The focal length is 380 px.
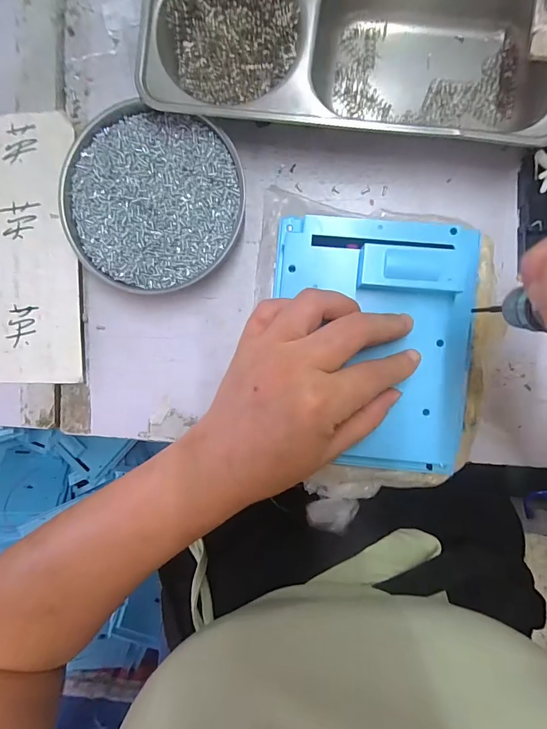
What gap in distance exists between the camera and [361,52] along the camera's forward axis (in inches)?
10.96

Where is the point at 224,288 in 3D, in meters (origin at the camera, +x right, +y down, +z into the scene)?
(-0.039, -0.060, 0.304)

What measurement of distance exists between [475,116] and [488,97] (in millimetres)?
15

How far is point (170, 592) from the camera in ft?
1.317

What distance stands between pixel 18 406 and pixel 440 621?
0.342 m

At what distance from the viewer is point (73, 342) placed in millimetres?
306

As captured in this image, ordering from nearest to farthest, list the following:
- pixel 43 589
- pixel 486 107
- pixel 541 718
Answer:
pixel 541 718 < pixel 43 589 < pixel 486 107

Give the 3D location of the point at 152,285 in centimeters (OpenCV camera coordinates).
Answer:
(-9.2, -6.0, 29.1)

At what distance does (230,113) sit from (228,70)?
0.104 feet

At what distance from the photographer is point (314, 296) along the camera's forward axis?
0.212 meters

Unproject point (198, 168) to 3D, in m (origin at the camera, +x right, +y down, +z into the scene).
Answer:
(-0.055, -0.144, 0.281)

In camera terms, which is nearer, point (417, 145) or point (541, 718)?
point (541, 718)

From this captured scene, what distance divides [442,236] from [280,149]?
0.142 metres

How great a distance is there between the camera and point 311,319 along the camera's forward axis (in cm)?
21.0

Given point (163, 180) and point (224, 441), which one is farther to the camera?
point (163, 180)

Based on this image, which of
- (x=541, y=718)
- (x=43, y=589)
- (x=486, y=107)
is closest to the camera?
(x=541, y=718)

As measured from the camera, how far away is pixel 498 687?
0.178 metres

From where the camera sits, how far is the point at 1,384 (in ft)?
1.034

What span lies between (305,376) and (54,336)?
0.747 ft

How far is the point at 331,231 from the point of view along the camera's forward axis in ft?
0.791

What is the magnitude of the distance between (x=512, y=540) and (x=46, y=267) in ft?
1.628

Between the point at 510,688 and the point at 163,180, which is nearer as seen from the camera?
the point at 510,688

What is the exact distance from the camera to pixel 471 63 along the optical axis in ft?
0.899
